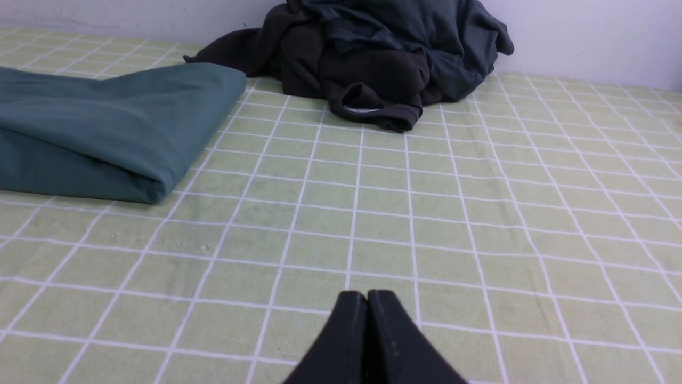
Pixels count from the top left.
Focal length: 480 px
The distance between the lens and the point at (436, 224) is 38.9 cm.
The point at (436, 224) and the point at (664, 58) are 54.3 cm apart.
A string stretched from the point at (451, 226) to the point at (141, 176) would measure 24.6 cm.
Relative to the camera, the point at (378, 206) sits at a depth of 40.3 cm.
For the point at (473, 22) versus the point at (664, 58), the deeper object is the point at (664, 58).
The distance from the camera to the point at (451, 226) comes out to 38.8 cm.
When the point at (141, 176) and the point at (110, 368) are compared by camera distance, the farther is the point at (141, 176).
